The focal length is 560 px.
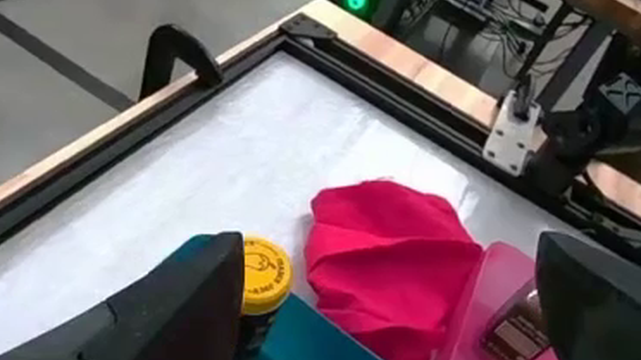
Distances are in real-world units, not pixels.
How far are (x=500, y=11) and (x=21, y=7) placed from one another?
6.942 feet

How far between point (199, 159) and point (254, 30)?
1.944m

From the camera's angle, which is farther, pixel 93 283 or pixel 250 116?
pixel 250 116

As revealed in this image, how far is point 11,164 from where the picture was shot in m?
1.513

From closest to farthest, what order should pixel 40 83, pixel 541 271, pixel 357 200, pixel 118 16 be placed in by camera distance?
pixel 541 271 < pixel 357 200 < pixel 40 83 < pixel 118 16

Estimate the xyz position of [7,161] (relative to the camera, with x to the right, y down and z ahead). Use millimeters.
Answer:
(-833, -51, 1517)

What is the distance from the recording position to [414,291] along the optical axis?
0.467m

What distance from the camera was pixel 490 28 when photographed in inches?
108.12

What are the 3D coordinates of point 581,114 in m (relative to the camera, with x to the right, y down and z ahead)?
(0.286, -0.072, 0.597)

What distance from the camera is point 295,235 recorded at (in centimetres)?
51.1

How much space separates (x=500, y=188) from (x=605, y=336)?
604mm

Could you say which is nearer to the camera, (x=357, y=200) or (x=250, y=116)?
(x=357, y=200)

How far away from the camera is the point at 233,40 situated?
2266mm

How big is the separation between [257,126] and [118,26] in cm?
171.4

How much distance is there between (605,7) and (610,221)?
40.96 inches

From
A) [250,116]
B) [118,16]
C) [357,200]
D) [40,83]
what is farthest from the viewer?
[118,16]

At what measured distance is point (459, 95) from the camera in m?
0.770

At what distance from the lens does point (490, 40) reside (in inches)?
109.92

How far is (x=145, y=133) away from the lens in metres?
0.526

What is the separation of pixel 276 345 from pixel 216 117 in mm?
262

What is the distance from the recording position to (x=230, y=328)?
0.098m

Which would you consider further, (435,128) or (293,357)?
(435,128)

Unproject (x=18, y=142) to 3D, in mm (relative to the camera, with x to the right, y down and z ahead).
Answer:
(-833, -105, 1568)
